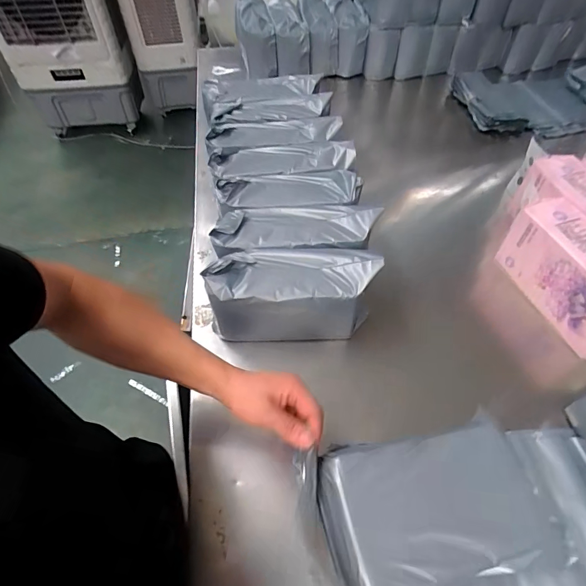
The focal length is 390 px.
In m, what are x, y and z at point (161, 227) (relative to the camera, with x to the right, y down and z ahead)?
(-0.674, -0.336, 2.025)

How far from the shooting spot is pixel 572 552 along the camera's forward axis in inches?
17.06

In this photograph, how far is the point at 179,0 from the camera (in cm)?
196.2

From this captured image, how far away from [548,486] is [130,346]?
545 millimetres

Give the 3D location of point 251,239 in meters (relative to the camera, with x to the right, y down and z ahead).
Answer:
(-0.064, -0.083, 0.611)

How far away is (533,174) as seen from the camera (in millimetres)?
758

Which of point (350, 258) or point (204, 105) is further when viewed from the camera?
point (204, 105)

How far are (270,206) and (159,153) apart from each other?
199.7 centimetres

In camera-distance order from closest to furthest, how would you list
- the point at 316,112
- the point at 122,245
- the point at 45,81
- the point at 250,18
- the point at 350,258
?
1. the point at 350,258
2. the point at 316,112
3. the point at 250,18
4. the point at 122,245
5. the point at 45,81

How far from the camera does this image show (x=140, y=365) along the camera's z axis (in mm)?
458

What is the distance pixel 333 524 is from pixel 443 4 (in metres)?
1.426

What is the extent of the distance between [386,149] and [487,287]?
721 millimetres

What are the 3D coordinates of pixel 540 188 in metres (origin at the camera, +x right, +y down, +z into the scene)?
(0.470, -0.198, 0.749)

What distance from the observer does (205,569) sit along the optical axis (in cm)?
47.6

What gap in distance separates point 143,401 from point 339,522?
1253mm

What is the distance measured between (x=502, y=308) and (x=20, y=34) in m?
2.593

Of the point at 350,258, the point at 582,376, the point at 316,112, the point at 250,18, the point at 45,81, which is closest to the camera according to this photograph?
the point at 350,258

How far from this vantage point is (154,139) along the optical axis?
7.586ft

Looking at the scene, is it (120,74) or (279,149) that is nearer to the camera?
(279,149)

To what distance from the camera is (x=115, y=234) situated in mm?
2051

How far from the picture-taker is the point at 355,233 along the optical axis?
0.622 m

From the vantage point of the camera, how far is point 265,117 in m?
0.818

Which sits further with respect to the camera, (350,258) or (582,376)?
(582,376)
